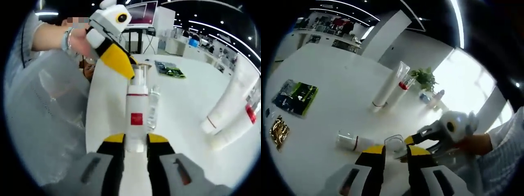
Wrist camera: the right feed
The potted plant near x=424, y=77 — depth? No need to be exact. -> 99 centimeters
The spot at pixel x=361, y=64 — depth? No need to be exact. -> 60 centimeters
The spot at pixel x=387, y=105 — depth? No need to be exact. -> 31 centimeters
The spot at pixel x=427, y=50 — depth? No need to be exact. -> 216 centimeters
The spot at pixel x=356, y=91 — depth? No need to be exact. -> 32 centimeters
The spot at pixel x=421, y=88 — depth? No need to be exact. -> 102 centimeters
